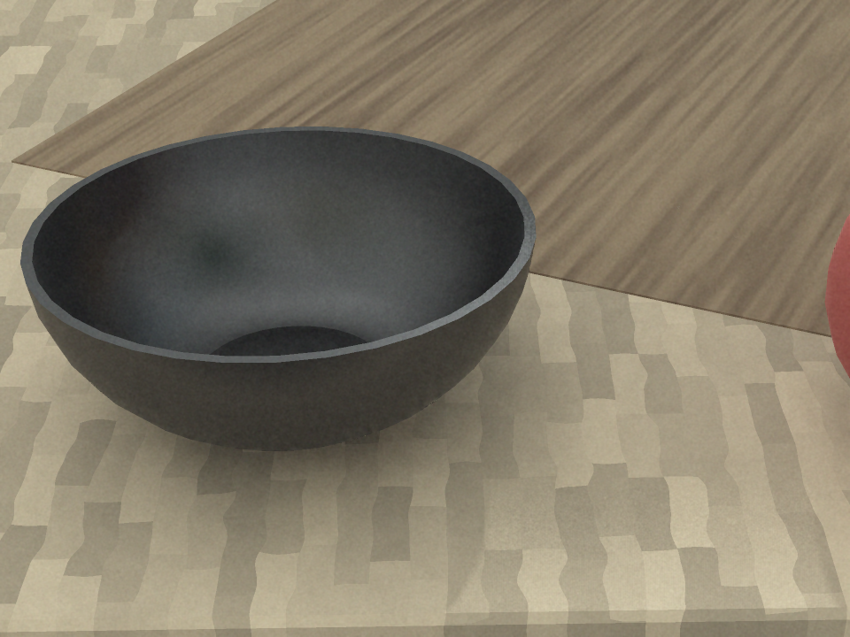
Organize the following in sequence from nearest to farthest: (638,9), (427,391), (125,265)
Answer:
(427,391) < (125,265) < (638,9)

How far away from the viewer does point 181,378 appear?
40.4 centimetres

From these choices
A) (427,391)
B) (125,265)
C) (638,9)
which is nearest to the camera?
(427,391)

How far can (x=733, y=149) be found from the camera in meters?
0.607

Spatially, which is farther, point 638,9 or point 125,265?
point 638,9

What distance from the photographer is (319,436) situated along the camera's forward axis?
0.424 metres

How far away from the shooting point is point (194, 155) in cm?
50.7

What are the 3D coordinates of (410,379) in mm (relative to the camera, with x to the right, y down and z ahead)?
(-4, 15, 415)

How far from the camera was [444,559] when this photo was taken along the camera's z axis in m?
0.411

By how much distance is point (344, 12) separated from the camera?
0.739 meters

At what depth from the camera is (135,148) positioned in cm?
62.2

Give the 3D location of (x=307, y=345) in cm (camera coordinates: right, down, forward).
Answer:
(-3.3, 0.8, 49.2)

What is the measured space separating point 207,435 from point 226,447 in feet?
0.104

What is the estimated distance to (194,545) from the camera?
0.419 meters

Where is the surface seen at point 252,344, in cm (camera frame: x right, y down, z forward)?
(-4.9, 0.7, 49.3)

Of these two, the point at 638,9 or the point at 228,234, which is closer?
the point at 228,234

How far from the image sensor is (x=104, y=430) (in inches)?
18.26

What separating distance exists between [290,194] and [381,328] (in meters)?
0.053

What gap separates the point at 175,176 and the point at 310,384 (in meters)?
0.126

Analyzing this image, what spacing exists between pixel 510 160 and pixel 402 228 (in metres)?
0.107

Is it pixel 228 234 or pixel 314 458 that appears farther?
pixel 228 234

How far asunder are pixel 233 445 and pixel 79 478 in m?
0.044

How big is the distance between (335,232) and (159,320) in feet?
0.197
